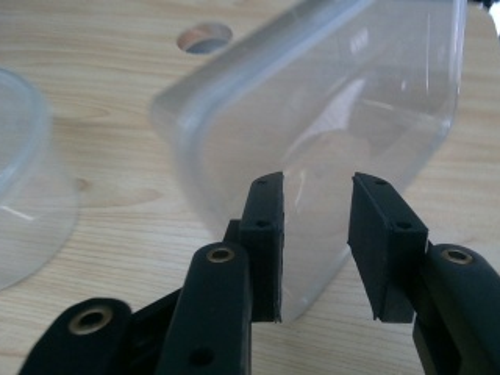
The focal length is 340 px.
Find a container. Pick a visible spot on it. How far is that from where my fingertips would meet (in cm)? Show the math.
Where the fingertips would meet: pixel (310, 206), depth ≈ 11.2 cm
Container: pixel (14, 189), depth ≈ 13.7 cm
Forward = object depth - fingertip depth = 13.7 - 11.2 = 2.5 cm
Right of the fingertips ≈ -11.8 cm
Down from the fingertips ≈ -0.5 cm
Total distance = √(forward² + right² + down²) = √(2.5² + (-11.8)² + (-0.5)²) = 12.1 cm
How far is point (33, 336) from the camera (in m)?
0.164
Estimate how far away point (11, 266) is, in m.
0.179
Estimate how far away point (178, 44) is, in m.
0.303
